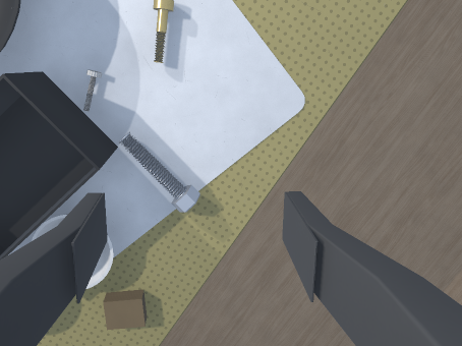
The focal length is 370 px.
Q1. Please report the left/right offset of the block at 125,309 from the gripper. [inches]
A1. left: 2.9 inches

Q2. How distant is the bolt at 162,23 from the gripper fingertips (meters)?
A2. 0.253 meters

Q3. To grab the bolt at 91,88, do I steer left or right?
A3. left

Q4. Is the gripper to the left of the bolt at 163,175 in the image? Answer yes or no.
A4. no

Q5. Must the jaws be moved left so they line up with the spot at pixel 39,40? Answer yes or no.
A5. yes

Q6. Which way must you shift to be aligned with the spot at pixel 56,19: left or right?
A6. left

